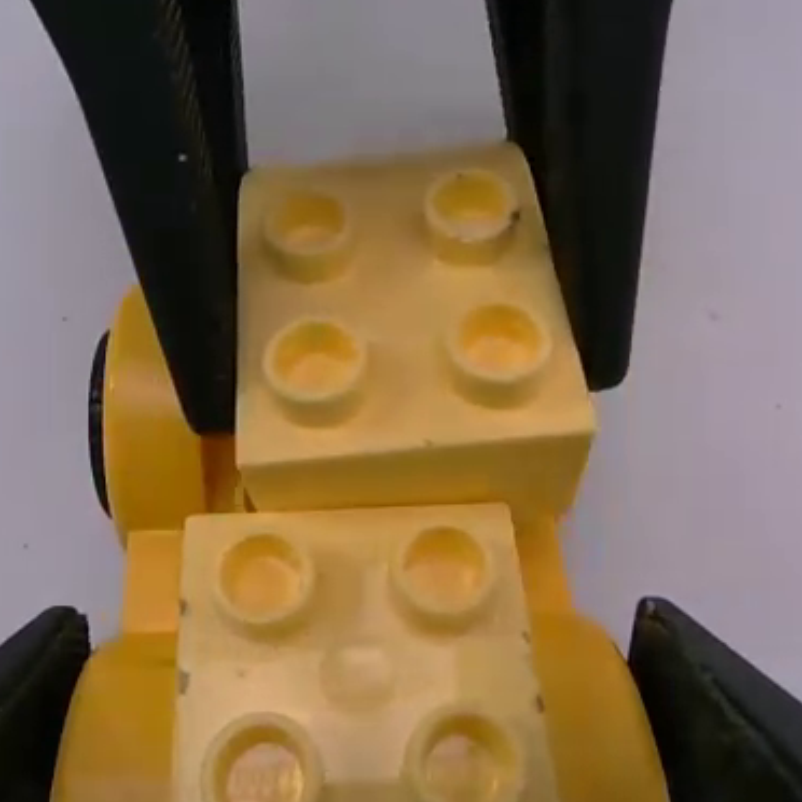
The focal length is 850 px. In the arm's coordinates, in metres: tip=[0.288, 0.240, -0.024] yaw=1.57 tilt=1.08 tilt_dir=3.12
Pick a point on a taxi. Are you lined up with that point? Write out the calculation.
Taxi: pixel (596, 753)
Spot straight below the gripper: (355, 651)
Offset right in the image ≈ 0.021 m
Offset up in the image ≈ -0.014 m
Image right, in the arm's axes = (cos(yaw), sin(yaw)) = (cos(1.57), sin(1.57)) = (0.001, 1.000)
Image up, in the arm's axes = (-sin(yaw), cos(yaw)) = (-1.000, 0.001)
Move = offset right * image right + offset up * image up = 0.021 * (0.001, 1.000) + (-0.014) * (-1.000, 0.001) = (0.014, 0.021) m
Goal = tip + move = (0.288, 0.240) + (0.014, 0.021) = (0.302, 0.261) m
Length of the move = sqrt(0.014^2 + 0.021^2) = 0.025 m
Lined up (within 0.02 m)? 0.025 >= 0.02, so no
